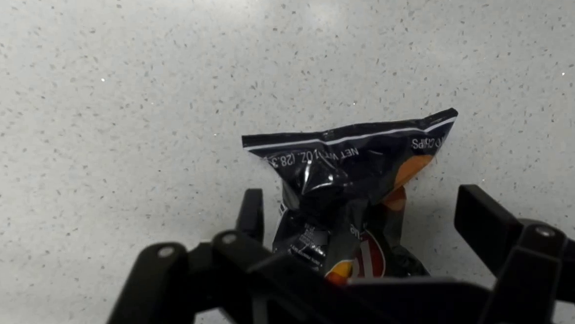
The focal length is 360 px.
Seen from the camera, the snack packet seen at x=344, y=199 lies at a depth of 19.4 centimeters.
The image puts pixel x=190, y=111 at a depth of 24.5 centimeters.
Between the snack packet seen at x=344, y=199 and pixel x=434, y=237, the distance is 11.5 centimeters.
In camera coordinates, pixel x=358, y=228 has a depth of 19.4 centimeters.
